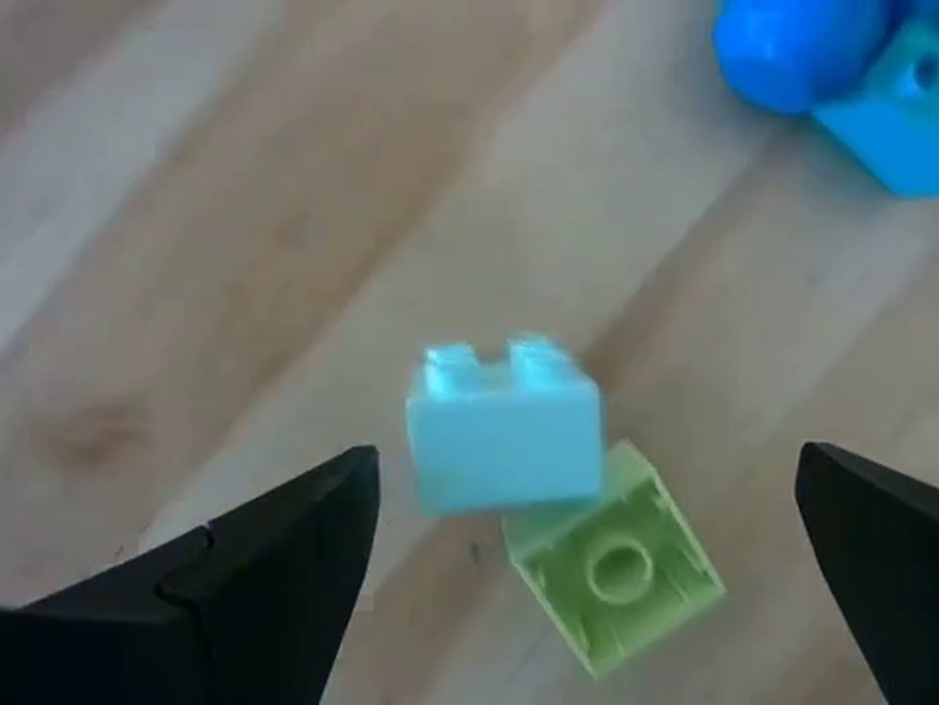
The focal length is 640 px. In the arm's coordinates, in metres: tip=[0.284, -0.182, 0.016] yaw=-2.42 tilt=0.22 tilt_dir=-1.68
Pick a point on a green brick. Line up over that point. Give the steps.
Green brick: at (605, 555)
Spot straight below the gripper: (594, 469)
Gap right in the picture: about 0.003 m
Gap up in the picture: about -0.020 m
Picture right, in the arm's axes = (cos(yaw), sin(yaw)) = (cos(-2.42), sin(-2.42)) = (-0.751, -0.661)
Picture up, in the arm's axes = (-sin(yaw), cos(yaw)) = (0.661, -0.751)
Move = gap right * picture right + gap up * picture up = 0.003 * (-0.751, -0.661) + (-0.020) * (0.661, -0.751) = (-0.015, 0.013) m
Goal = tip + move = (0.284, -0.182) + (-0.015, 0.013) = (0.269, -0.169) m
Distance to move = sqrt((-0.015)^2 + 0.013^2) = 0.01985 m
Lined up to begin with (within 0.02 m)? 0.01985 < 0.02, so yes
